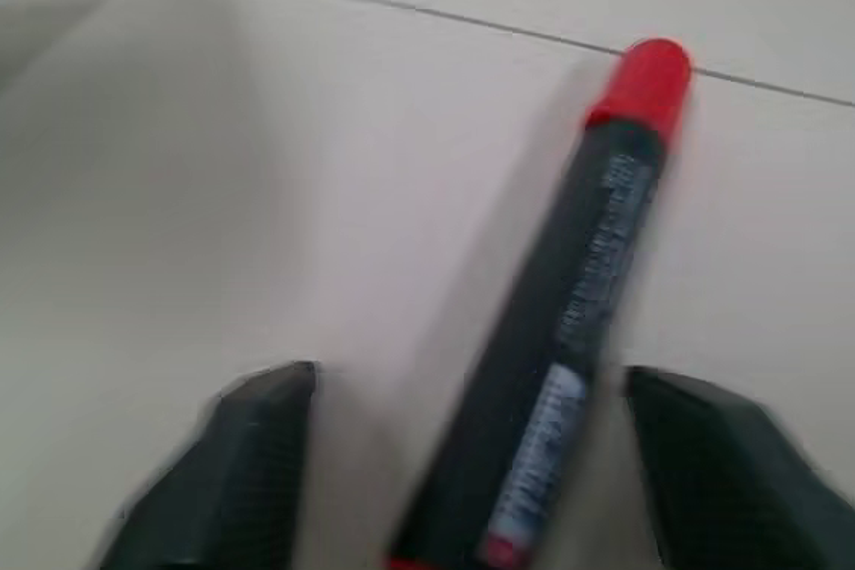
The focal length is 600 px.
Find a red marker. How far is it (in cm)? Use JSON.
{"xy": [560, 350], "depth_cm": 9.0}
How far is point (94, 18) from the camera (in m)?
0.160
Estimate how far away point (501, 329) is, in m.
0.095
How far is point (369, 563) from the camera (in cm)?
8.9
